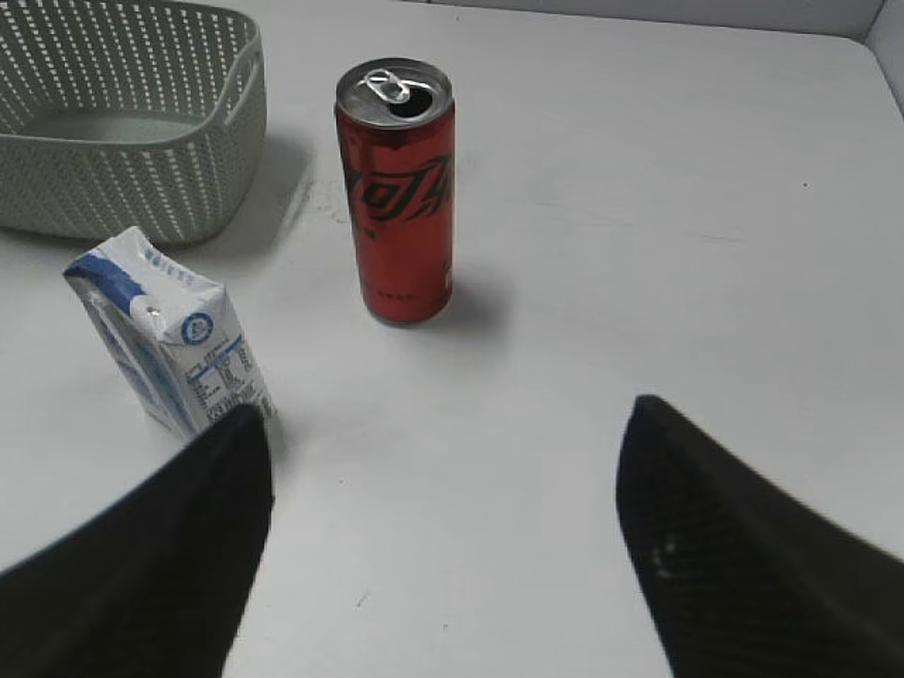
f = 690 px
forward end effector travel left to the can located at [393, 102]: 215 mm.
the can horizontal side vs hand: Left.
Up/down to aim the jaws at the can (camera frame): Up.
